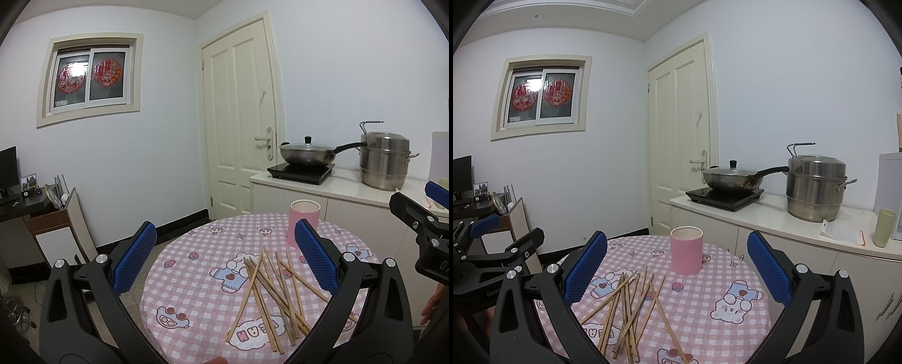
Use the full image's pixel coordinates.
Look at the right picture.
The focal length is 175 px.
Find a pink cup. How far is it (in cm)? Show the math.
Position in the image: (686, 250)
Edges: (670, 251), (703, 250)
Size in the image = √((703 − 670)² + (251 − 250)²) = 33 px
Physical size ≈ 7.8 cm
Depth = focal length × physical size / size in the image = 175 × 7.8 / 33 = 41.4 cm
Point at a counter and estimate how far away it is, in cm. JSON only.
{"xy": [770, 212], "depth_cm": 62.3}
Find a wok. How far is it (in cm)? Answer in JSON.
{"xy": [731, 179], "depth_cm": 72.6}
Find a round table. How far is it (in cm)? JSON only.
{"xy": [733, 325], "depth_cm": 22.2}
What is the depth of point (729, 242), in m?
0.615
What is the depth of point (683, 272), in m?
0.391
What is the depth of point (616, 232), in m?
1.789
